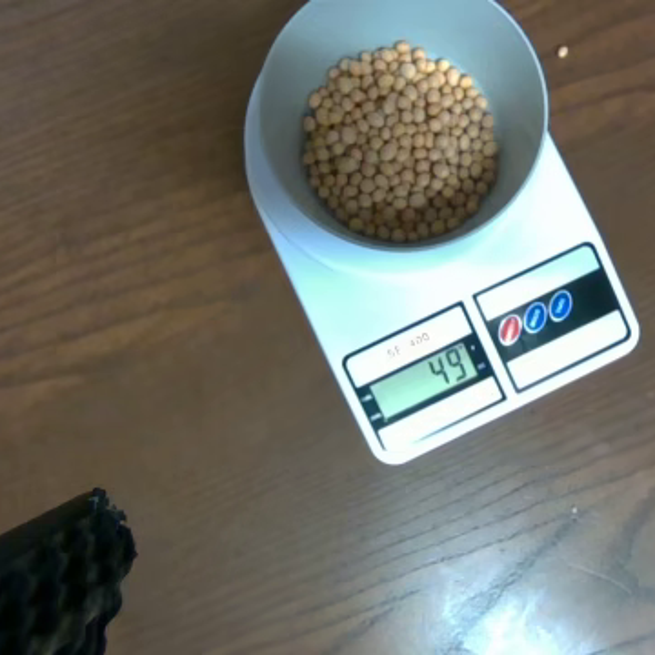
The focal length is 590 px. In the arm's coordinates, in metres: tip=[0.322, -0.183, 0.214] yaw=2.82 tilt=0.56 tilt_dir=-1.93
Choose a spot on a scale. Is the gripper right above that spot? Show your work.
Scale: pixel (461, 324)
Spot straight below the gripper: (396, 436)
Gap right in the image ≈ 0.032 m
Gap up in the image ≈ 0.057 m
Image right, in the arm's axes = (cos(yaw), sin(yaw)) = (cos(2.82), sin(2.82)) = (-0.949, 0.316)
Image up, in the arm's axes = (-sin(yaw), cos(yaw)) = (-0.316, -0.949)
Move = gap right × image right + gap up × image up = 0.032 × (-0.949, 0.316) + 0.057 × (-0.316, -0.949) = (-0.048, -0.044) m
Target = tip + move = (0.322, -0.183) + (-0.048, -0.044) = (0.274, -0.227) m
Distance to move = √((-0.048)² + (-0.044)²) = 0.065 m
Lined up (within 0.02 m)? 0.065 ≥ 0.02, so no
